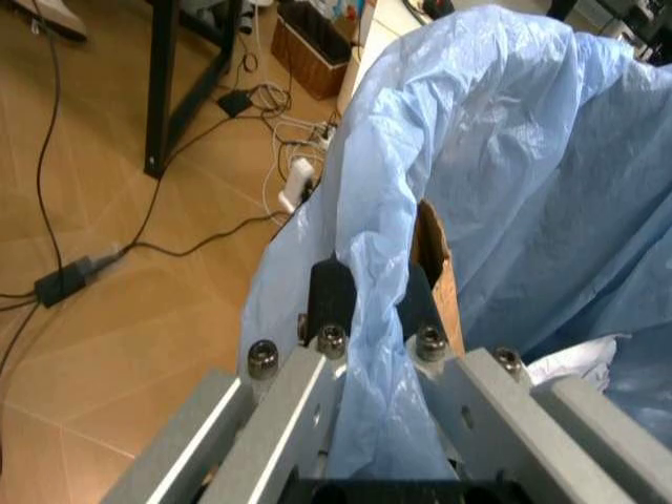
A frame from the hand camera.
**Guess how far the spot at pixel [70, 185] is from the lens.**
About 1.045 meters from the camera.

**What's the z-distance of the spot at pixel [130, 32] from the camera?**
Maybe 1.540 meters.

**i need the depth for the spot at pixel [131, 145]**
Estimated at 1.222 meters.

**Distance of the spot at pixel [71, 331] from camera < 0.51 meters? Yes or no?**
no

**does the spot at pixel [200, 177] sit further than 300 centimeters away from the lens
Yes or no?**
no

